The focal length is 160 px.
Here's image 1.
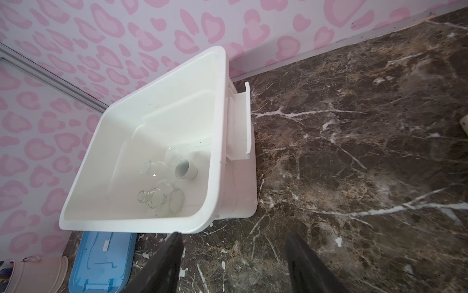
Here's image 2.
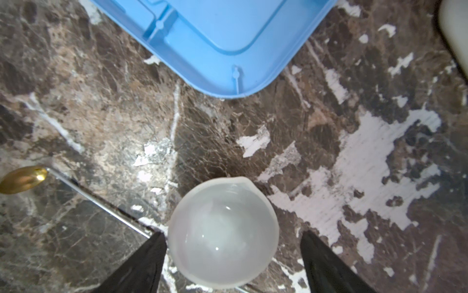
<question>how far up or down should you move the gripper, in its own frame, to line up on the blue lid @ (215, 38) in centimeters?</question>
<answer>up: 9.8cm</answer>
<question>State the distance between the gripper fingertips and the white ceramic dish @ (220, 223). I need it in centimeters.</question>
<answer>approximately 1.2cm</answer>
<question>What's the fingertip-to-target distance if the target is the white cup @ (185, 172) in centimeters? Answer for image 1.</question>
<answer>approximately 29.6cm</answer>
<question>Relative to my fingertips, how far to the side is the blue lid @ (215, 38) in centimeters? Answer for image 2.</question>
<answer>left: 0.9cm</answer>
